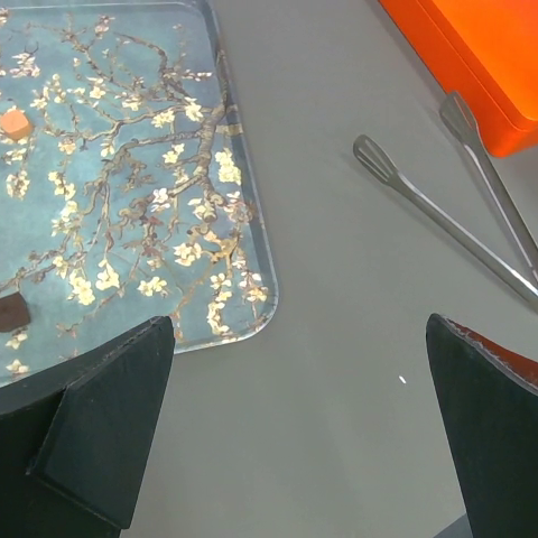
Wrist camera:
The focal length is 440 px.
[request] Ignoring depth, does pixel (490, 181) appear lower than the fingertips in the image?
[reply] No.
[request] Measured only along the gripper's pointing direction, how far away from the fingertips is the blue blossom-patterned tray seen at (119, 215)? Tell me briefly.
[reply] 22.4 centimeters in the pointing direction.
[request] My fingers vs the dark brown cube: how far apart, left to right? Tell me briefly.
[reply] Probably 23.7 centimeters left.
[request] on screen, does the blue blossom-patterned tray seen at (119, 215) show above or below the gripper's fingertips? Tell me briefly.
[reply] The blue blossom-patterned tray seen at (119, 215) appears above the gripper's fingertips in the 2D image.
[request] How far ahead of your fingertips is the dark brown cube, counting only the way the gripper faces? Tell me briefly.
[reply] Still 11.6 centimeters.
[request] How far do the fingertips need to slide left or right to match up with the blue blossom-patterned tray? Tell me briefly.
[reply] 17.1 centimeters left.
